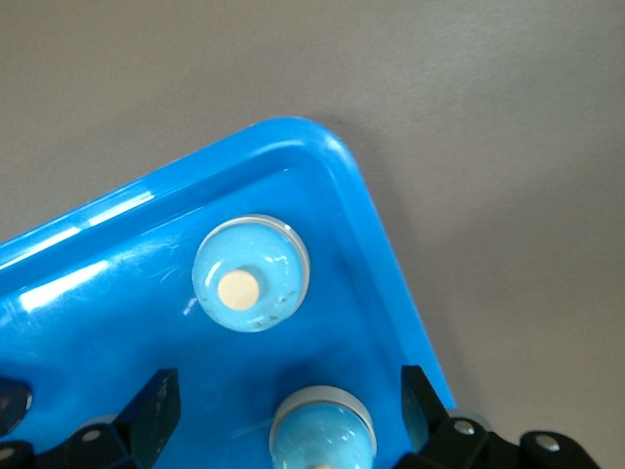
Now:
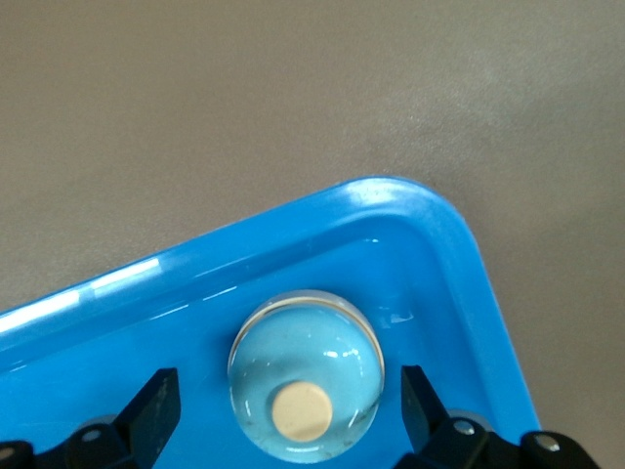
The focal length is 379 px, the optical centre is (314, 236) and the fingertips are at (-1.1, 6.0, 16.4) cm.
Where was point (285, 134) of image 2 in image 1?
[222, 87]
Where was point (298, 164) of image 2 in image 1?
[228, 110]
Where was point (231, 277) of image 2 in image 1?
[191, 199]
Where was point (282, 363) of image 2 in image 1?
[226, 258]
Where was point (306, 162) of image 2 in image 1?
[233, 108]
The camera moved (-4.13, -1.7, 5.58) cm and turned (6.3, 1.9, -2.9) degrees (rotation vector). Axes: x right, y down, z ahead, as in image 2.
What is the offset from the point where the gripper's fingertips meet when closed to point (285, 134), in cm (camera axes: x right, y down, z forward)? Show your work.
Match in image 1: (222, 87)
Lens distortion: small
Corrected for the turn = (222, 87) rotated by (-6.3, -1.9, 2.9) degrees = (219, 128)
Shift in x = 219 - 285 = -66 px
Pixels from centre = 219 - 314 = -95 px
Depth = (focal length * move right - pixels from centre * move ahead) / shift = (379 * (-4.13) - (-95) * 5.58) / (-66) = (-1565.27 - (-530.1)) / (-66) = -1035.17 / (-66) = 15.7 cm
Right of the camera = (x - centre x) * depth / focal length = (285 - 314) * 15.7 / 379 = -1.2 cm
Down from the camera = (y - centre y) * depth / focal length = (134 - 236) * 15.7 / 379 = -4.2 cm
From the fingertips = (right, down, depth) - fingertips = (-1.2, -4.2, 15.7) - (-1.1, 6.0, 16.4) = (-0.1, -10.2, -0.7) cm
Between the fingers? no
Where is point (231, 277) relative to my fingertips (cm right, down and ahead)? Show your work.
Match in image 1: (191, 199)
Lens distortion: small
Corrected for the turn = (191, 199) rotated by (-6.3, -1.9, 2.9) degrees = (179, 234)
Shift in x = 179 - 231 = -52 px
Pixels from centre = 179 - 314 = -135 px
Depth = (focal length * move right - pixels from centre * move ahead) / shift = (379 * (-4.13) - (-135) * 5.58) / (-52) = (-1565.27 - (-753.3)) / (-52) = -811.97 / (-52) = 15.6 cm
Right of the camera = (x - centre x) * depth / focal length = (231 - 314) * 15.6 / 379 = -3.4 cm
Down from the camera = (y - centre y) * depth / focal length = (277 - 236) * 15.6 / 379 = 1.7 cm
From the fingertips = (right, down, depth) - fingertips = (-3.4, 1.7, 15.6) - (-1.1, 6.0, 16.4) = (-2.3, -4.3, -0.8) cm
Between the fingers? no
